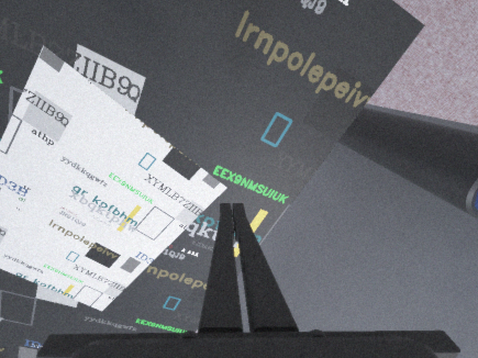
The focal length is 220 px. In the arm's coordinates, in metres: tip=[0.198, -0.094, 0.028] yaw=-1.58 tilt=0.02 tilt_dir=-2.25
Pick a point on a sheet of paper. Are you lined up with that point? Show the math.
Sheet of paper: pixel (80, 190)
Going straight down, the gripper lands at: (222, 151)
Gap right in the picture ~ -0.162 m
Gap up in the picture ~ -0.046 m
Picture right, in the arm's axes = (cos(yaw), sin(yaw)) = (cos(-1.58), sin(-1.58)) = (-0.009, -1.000)
Picture up, in the arm's axes = (-sin(yaw), cos(yaw)) = (1.000, -0.009)
Move = gap right * picture right + gap up * picture up = -0.162 * (-0.009, -1.000) + (-0.046) * (1.000, -0.009) = (-0.045, 0.162) m
New position = tip + move = (0.198, -0.094) + (-0.045, 0.162) = (0.153, 0.068) m
Distance to move = sqrt((-0.045)**2 + 0.162**2) = 0.168 m
Lined up (within 0.02 m)? 0.168 >= 0.02, so no
